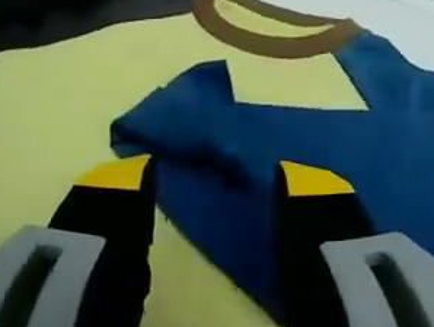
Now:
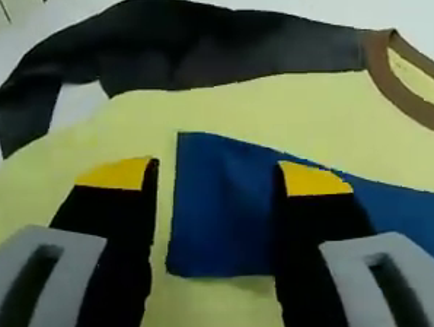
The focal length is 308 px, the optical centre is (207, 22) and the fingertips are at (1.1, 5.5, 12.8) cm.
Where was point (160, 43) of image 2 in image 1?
[24, 14]
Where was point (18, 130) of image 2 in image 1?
out of view
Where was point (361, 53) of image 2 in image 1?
[188, 0]
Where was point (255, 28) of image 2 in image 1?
out of view
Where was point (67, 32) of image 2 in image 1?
out of view
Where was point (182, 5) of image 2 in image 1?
out of view
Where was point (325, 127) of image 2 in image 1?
[150, 59]
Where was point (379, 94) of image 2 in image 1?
[203, 30]
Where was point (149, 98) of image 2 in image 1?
[16, 55]
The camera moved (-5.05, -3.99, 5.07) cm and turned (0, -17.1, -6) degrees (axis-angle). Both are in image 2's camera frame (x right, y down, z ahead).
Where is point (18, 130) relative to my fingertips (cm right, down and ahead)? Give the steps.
Same point in image 1: out of view, so can't triangulate
Depth by eye ≈ 20.4 cm
Right of the camera ≈ -15.3 cm
Down from the camera ≈ 8.7 cm
From the fingertips = (right, down, depth) − fingertips = (-15.3, 8.7, 20.4) − (1.1, 5.5, 12.8) = (-16.4, 3.2, 7.6) cm
Between the fingers? no
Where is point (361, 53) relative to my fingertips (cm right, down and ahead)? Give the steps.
Same point in image 1: (188, 0)
Lens distortion: too large to triangulate
Depth by eye ≈ 21.4 cm
Right of the camera ≈ 11.8 cm
Down from the camera ≈ 2.3 cm
From the fingertips = (right, down, depth) − fingertips = (11.8, 2.3, 21.4) − (1.1, 5.5, 12.8) = (10.7, -3.2, 8.6) cm
Between the fingers? no
